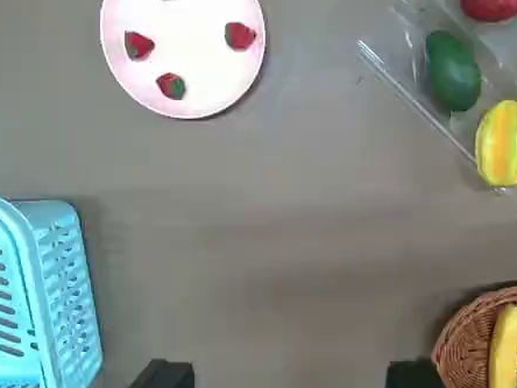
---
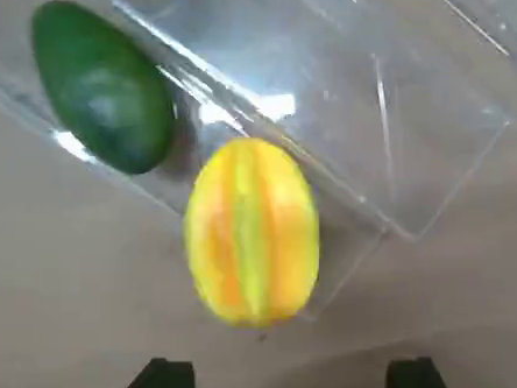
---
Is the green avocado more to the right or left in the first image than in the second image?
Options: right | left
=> right
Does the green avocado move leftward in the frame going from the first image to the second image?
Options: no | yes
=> yes
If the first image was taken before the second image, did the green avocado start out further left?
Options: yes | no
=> no
